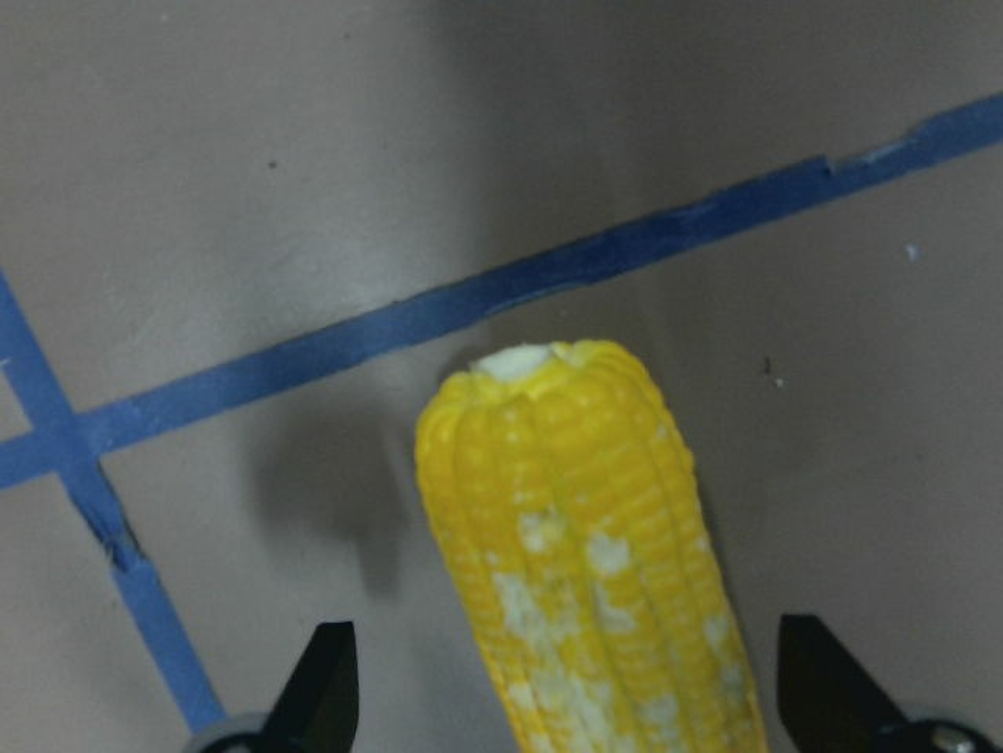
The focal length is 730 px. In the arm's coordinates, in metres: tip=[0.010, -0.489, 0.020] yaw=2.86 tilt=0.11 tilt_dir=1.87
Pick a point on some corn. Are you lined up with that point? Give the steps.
Corn: at (558, 485)
Going straight down, the gripper lands at: (562, 640)
Error right in the picture ≈ -0.004 m
Error up in the picture ≈ 0.049 m
Picture right, in the arm's axes = (cos(yaw), sin(yaw)) = (cos(2.86), sin(2.86)) = (-0.961, 0.278)
Picture up, in the arm's axes = (-sin(yaw), cos(yaw)) = (-0.278, -0.961)
Move = error right × picture right + error up × picture up = -0.004 × (-0.961, 0.278) + 0.049 × (-0.278, -0.961) = (-0.010, -0.048) m
Goal = tip + move = (0.010, -0.489) + (-0.010, -0.048) = (0.000, -0.537) m
Distance to move = √((-0.010)² + (-0.048)²) = 0.049 m
Lined up (within 0.02 m)? 0.049 ≥ 0.02, so no
